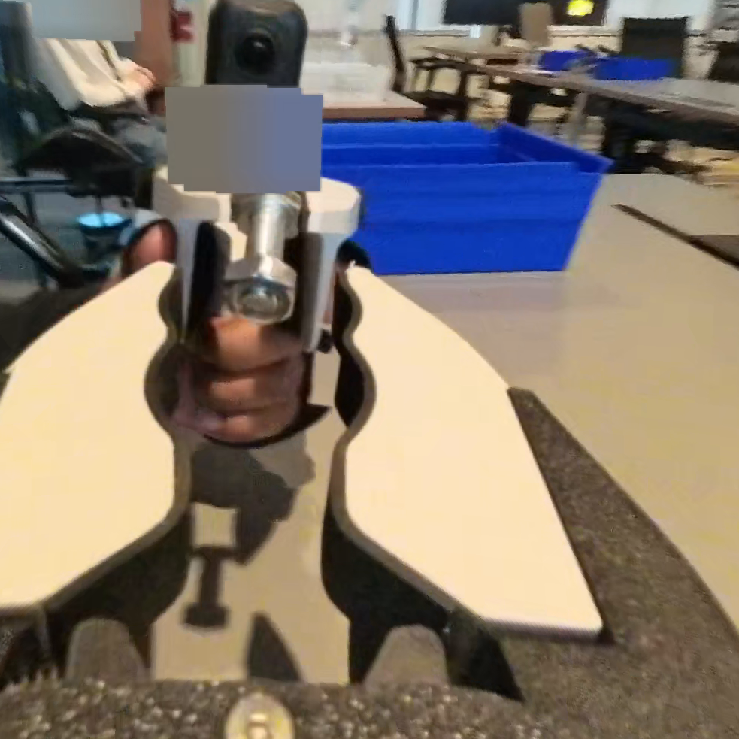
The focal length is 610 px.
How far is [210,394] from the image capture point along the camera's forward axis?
23.9 cm

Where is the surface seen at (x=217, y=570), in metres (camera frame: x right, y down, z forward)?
(-0.068, 0.084, 0.260)

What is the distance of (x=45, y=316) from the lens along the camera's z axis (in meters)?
0.303

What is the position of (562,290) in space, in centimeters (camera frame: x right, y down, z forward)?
(15.6, -7.3, 55.7)

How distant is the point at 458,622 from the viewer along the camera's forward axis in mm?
68

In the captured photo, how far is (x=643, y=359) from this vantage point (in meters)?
0.461

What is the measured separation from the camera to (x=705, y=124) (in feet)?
8.519

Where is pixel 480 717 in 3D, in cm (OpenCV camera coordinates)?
(0.8, 2.8, 5.5)

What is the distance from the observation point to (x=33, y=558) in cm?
6.2

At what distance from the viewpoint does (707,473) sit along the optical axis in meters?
0.360

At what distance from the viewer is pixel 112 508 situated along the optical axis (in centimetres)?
6.8

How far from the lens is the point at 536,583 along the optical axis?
71mm
